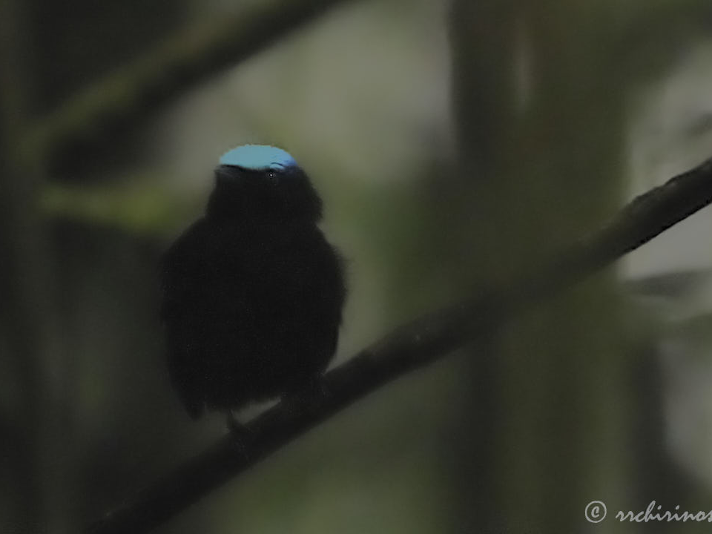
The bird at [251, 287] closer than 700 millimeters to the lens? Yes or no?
yes
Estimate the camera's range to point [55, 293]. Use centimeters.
It's 29.4 centimeters away.
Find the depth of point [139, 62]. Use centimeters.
Estimated at 29.7 centimeters.
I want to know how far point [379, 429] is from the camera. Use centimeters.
29.0 centimeters from the camera.
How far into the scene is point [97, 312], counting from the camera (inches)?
11.6 inches, roughly.
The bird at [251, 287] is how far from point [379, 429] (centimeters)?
Roughly 4.9 centimeters.
